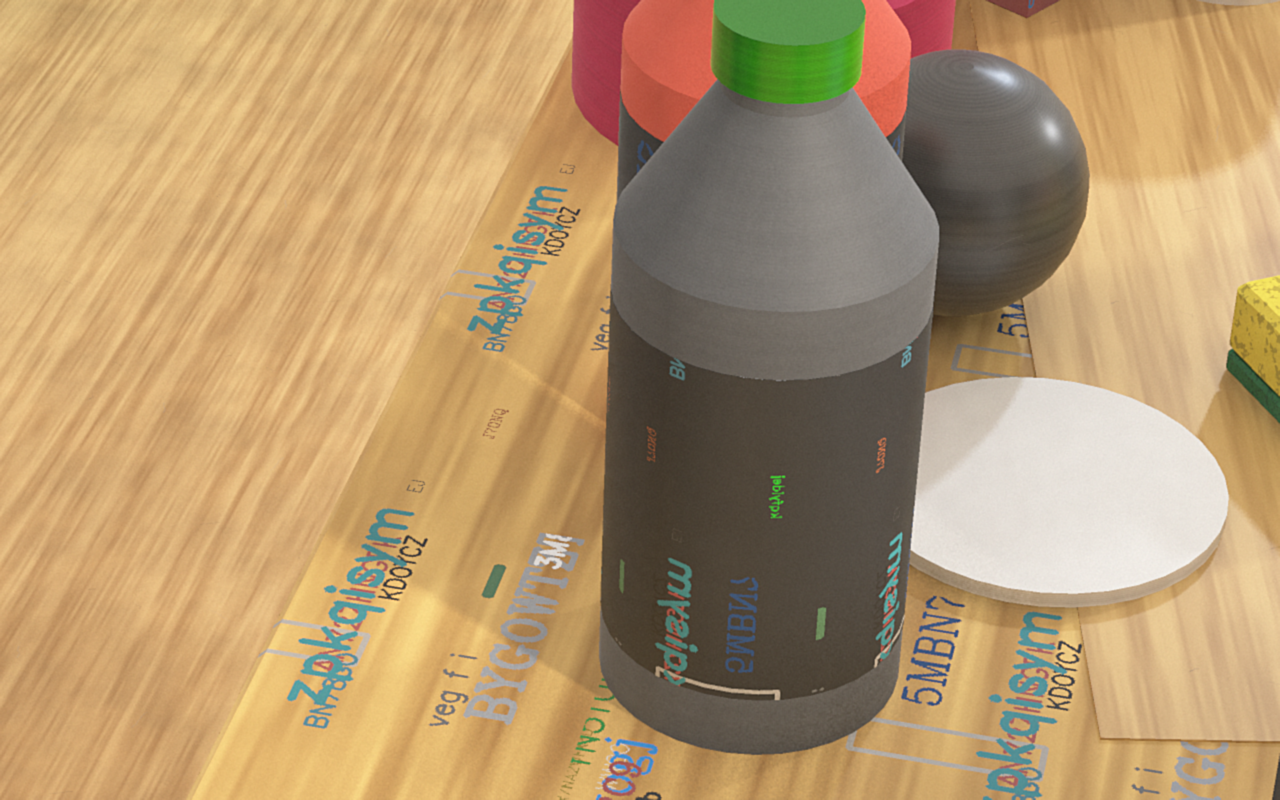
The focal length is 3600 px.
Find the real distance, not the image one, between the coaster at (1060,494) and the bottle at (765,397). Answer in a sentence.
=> The distance is about 148 millimeters.
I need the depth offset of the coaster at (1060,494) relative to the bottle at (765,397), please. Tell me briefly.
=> 127 millimeters.
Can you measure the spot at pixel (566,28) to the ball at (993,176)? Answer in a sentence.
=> I'd say 1764 millimeters.
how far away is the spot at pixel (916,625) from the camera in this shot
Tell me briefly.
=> About 808 millimeters from the camera.
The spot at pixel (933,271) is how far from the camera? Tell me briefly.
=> 729 millimeters.
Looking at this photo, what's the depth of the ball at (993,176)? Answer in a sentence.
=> I'd estimate 870 millimeters.
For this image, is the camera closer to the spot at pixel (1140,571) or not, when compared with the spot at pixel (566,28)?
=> yep
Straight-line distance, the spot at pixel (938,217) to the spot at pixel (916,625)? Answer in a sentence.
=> It comes to 115 millimeters.
